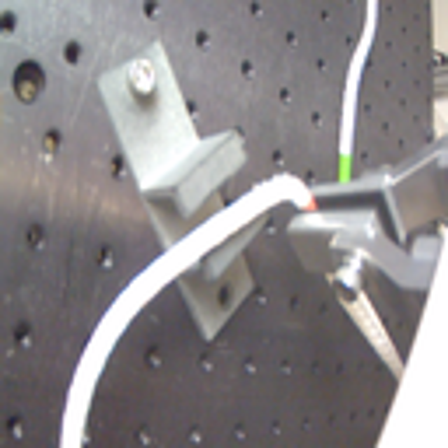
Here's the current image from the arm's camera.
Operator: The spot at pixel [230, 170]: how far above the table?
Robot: 1.1 in
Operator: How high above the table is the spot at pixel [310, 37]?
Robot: 0.0 in
